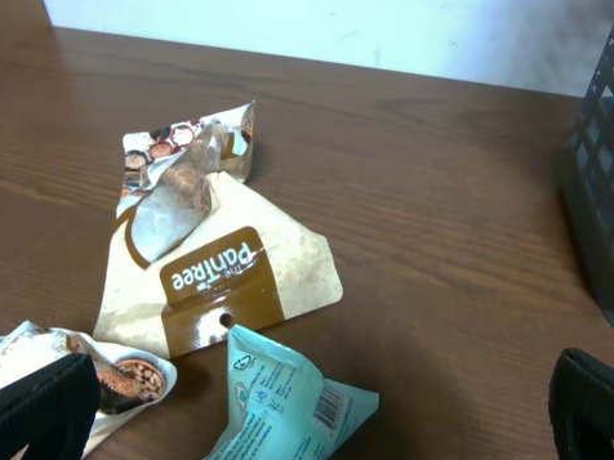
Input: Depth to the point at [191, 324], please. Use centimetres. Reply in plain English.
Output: 24.2cm from the camera.
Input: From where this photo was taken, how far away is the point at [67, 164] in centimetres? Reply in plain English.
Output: Roughly 37.8cm.
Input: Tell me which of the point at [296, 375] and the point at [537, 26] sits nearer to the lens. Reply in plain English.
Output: That would be the point at [296, 375].
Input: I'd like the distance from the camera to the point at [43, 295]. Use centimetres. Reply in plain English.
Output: The camera is 27.2cm from the point at [43, 295].
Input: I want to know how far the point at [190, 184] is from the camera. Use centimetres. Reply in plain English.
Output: Depth: 31.0cm.
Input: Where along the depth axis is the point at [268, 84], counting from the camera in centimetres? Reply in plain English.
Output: Roughly 51.2cm from the viewpoint.
